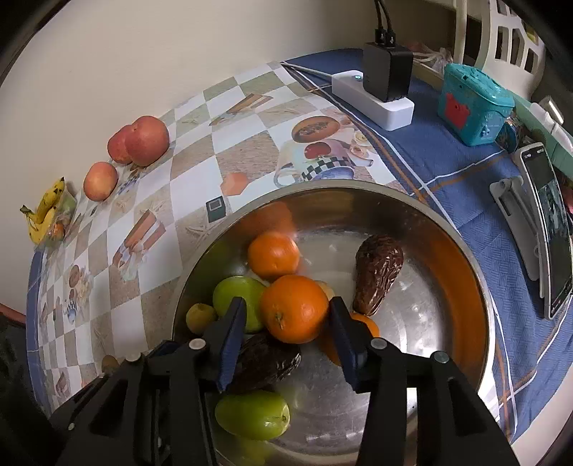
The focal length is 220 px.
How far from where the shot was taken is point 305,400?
0.430 ft

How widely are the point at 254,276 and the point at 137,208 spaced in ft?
0.656

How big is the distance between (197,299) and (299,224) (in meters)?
0.100

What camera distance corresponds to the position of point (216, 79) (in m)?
0.331

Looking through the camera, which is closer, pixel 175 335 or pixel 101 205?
pixel 175 335

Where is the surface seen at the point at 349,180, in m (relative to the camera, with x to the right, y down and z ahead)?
(0.047, -0.049, 0.153)

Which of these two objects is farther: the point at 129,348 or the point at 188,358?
the point at 129,348

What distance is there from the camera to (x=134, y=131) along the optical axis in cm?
24.1

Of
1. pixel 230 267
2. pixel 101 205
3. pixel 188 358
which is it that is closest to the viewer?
pixel 188 358

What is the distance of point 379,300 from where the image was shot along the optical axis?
4.86 inches

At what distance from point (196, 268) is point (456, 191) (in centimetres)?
23.9

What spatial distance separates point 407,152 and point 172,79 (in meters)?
0.431

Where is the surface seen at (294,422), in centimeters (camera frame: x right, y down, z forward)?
(0.7, 13.1, 12.5)

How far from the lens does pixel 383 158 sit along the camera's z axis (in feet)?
0.607

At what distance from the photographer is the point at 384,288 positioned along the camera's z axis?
4.88 inches

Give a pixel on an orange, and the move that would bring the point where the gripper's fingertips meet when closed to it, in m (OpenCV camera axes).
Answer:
(294, 309), offset (0.003, -0.005, -0.022)

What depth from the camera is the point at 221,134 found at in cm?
24.8

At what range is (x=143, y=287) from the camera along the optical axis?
201 mm
